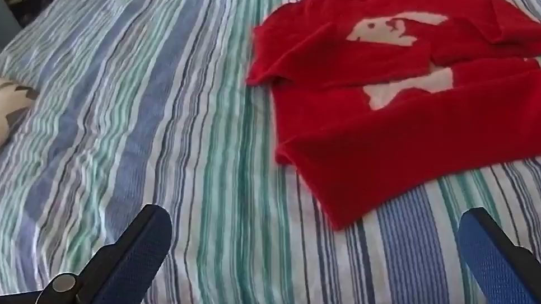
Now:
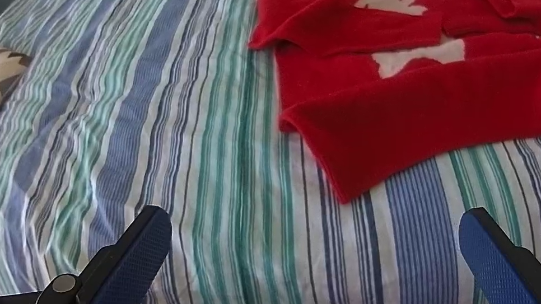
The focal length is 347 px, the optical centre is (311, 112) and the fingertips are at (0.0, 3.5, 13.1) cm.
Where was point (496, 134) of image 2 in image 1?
[485, 158]
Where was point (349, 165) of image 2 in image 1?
[343, 195]
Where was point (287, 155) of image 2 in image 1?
[283, 187]
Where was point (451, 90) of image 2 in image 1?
[441, 118]
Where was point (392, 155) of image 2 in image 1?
[384, 184]
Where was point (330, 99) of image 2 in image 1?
[325, 132]
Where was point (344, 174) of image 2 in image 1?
[337, 203]
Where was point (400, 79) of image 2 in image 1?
[391, 109]
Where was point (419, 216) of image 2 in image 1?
[409, 241]
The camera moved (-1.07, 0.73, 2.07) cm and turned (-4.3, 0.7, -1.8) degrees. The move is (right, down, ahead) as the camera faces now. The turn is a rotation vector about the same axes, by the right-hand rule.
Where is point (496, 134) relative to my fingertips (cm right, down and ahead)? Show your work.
Match in image 1: (485, 158)
Lens distortion: too large to triangulate
Depth ≈ 31.7 cm
Right of the camera ≈ 18.8 cm
Down from the camera ≈ 2.3 cm
From the fingertips = (right, down, depth) − fingertips = (18.8, 2.3, 31.7) − (0.0, 3.5, 13.1) = (18.8, -1.2, 18.6) cm
Between the fingers? no
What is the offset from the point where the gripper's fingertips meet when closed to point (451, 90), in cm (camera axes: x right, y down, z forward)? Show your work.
Match in image 1: (441, 118)
Lens distortion: too large to triangulate
Depth ≈ 33.3 cm
Right of the camera ≈ 14.3 cm
Down from the camera ≈ -2.2 cm
From the fingertips = (right, down, depth) − fingertips = (14.3, -2.2, 33.3) − (0.0, 3.5, 13.1) = (14.3, -5.7, 20.2) cm
Between the fingers? no
